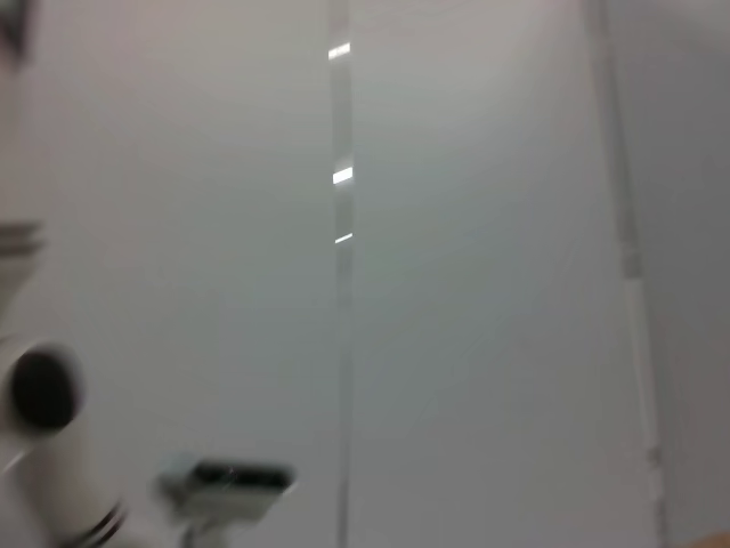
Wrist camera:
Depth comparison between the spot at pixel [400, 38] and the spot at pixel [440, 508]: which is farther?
Ranking the spot at pixel [400, 38] and the spot at pixel [440, 508] by depth, the farther comes out as the spot at pixel [400, 38].

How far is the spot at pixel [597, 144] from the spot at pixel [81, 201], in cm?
As the crow flies, the spot at pixel [597, 144] to the spot at pixel [81, 201] is 71.8 cm.

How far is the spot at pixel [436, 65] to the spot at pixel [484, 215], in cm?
A straight line from the spot at pixel [436, 65] to the spot at pixel [484, 215] would be 24.0 cm long.

